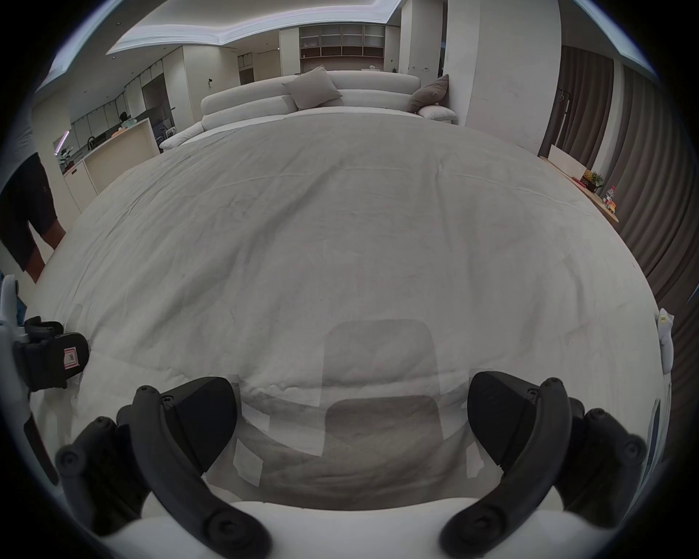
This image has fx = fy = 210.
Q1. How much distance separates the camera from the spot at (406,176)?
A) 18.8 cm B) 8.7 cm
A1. A)

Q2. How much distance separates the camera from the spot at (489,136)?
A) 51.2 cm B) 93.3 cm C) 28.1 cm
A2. A)

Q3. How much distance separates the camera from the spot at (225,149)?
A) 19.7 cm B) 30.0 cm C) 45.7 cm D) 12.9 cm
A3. B)

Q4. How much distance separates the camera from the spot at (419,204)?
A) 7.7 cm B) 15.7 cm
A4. B)

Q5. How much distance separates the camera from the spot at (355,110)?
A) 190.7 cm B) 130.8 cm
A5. B)

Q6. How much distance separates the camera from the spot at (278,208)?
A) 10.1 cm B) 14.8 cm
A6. B)

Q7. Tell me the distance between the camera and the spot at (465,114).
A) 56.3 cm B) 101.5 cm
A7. B)

